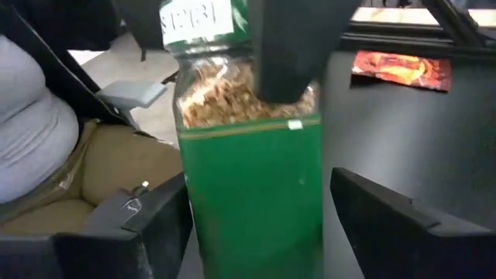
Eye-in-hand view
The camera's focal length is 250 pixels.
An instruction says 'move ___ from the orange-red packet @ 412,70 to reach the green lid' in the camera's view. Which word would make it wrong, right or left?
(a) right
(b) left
(a) right
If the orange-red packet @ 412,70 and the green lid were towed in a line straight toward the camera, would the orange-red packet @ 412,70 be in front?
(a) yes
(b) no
(b) no
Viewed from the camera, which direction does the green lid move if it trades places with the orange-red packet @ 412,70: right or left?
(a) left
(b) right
(b) right
